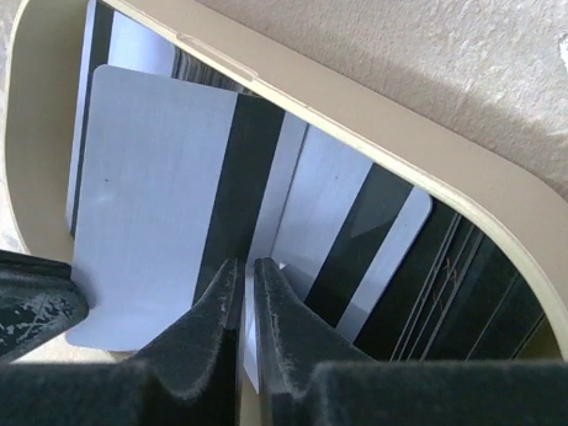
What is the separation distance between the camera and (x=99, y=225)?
14.4 centimetres

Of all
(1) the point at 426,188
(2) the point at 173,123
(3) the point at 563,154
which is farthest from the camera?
(2) the point at 173,123

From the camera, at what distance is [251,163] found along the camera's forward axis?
0.461 feet

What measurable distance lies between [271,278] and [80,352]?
0.623 ft

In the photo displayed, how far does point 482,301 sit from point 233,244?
0.069 m

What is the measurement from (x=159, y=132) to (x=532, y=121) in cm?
8.7

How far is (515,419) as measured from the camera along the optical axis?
0.107 ft

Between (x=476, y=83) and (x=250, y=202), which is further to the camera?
(x=250, y=202)

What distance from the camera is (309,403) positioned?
0.132ft

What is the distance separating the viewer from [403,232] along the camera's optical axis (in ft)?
0.373

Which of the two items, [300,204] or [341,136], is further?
[300,204]

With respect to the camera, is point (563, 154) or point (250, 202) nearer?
point (563, 154)

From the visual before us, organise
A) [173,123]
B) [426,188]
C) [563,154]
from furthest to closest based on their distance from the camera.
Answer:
[173,123], [563,154], [426,188]

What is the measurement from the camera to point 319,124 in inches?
3.85

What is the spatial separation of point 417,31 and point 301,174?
1.73 inches

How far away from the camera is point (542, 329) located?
0.098 metres

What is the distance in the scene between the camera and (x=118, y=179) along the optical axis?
140 millimetres

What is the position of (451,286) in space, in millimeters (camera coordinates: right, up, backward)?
(33, -15, -108)

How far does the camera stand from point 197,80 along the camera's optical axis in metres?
0.147

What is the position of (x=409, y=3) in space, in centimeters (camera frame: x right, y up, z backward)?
(3.0, 5.0, -12.8)

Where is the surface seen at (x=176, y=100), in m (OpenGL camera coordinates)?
(-0.027, 0.028, -0.134)
